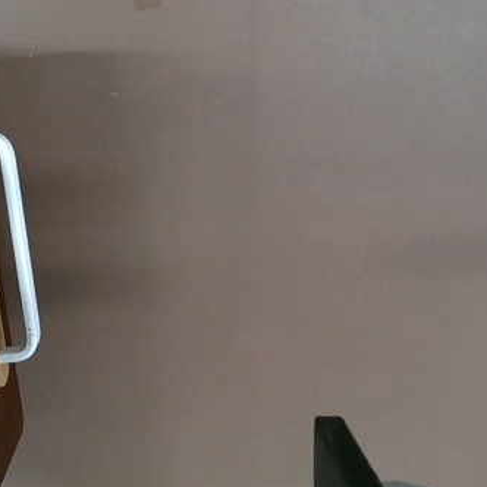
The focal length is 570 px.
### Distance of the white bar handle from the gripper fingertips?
0.289 meters

